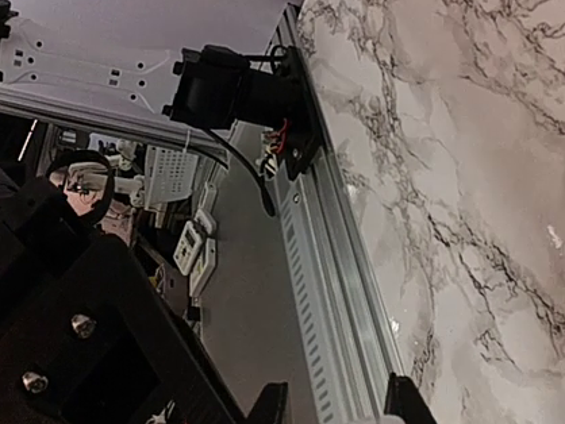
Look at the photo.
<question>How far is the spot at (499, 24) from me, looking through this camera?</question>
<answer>It's about 0.245 m away.</answer>
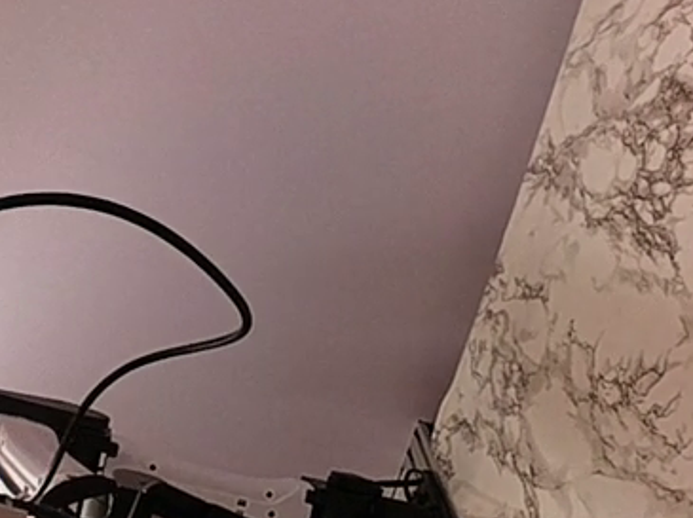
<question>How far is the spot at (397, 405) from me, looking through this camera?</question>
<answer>It's about 0.820 m away.</answer>
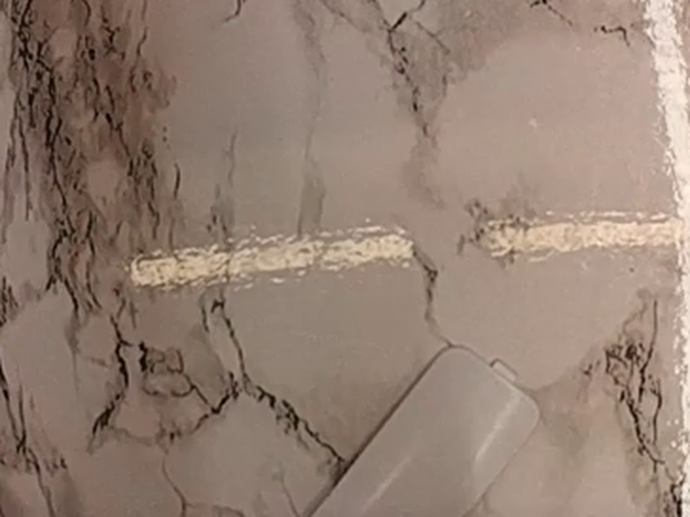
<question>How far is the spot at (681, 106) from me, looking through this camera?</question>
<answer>It's about 0.132 m away.</answer>
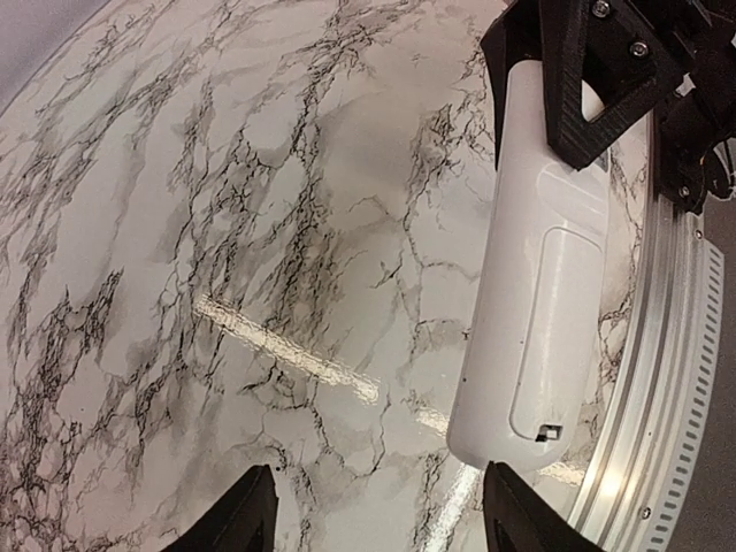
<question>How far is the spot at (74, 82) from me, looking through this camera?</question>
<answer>It's about 0.305 m away.</answer>
